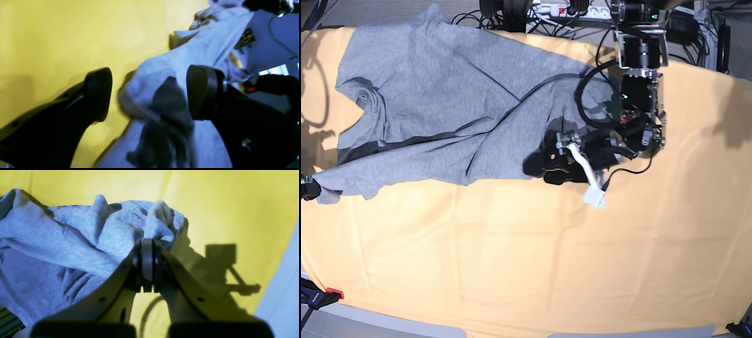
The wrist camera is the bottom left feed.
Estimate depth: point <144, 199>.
Roughly 212 mm
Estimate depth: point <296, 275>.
Roughly 199 mm
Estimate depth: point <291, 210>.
Roughly 186 mm
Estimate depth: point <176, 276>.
Roughly 77 mm
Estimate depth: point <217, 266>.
Roughly 212 mm
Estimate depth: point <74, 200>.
Roughly 228 mm
